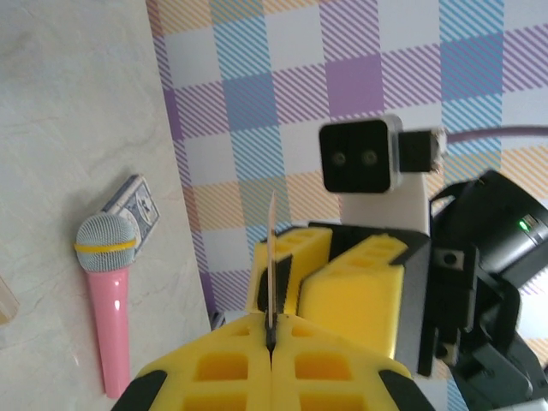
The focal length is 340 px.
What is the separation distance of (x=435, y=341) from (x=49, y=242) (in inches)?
11.63

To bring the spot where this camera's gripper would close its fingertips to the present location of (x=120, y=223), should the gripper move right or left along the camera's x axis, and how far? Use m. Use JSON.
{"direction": "left", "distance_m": 0.138}

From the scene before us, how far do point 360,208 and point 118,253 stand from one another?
21.6 cm

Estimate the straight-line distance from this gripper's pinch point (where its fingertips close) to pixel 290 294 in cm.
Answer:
4.9

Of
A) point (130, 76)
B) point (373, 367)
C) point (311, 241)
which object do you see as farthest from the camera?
point (130, 76)

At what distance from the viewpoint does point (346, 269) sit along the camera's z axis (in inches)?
4.85

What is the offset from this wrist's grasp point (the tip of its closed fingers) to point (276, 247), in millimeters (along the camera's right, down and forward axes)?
(2, -17, 61)

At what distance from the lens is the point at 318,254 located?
164 mm

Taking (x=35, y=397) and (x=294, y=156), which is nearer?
(x=35, y=397)

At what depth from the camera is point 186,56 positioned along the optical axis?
577mm

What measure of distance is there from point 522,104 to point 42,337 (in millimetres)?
688

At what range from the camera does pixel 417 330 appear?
14.2 centimetres

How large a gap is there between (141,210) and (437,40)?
19.89 inches

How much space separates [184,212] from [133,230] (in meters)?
0.236

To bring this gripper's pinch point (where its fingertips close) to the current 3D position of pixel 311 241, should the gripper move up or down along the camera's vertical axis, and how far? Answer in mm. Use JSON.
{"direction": "up", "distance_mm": 19}

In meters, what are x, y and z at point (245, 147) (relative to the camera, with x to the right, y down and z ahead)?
(-0.043, -0.106, 0.603)

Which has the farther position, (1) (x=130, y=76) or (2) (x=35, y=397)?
(1) (x=130, y=76)

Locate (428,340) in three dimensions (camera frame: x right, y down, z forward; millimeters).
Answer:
(77, 65, 162)

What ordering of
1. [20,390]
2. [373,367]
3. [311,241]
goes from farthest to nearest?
[20,390], [311,241], [373,367]

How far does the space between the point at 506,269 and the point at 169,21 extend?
0.593m

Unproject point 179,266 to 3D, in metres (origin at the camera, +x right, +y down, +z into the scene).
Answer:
(-0.138, 0.093, 0.517)

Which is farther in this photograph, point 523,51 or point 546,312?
point 546,312

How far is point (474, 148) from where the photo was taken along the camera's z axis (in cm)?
53.3

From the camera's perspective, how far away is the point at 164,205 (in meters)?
0.492

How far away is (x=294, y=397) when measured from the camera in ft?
0.176

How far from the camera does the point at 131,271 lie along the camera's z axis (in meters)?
0.394

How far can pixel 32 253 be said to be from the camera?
265 mm
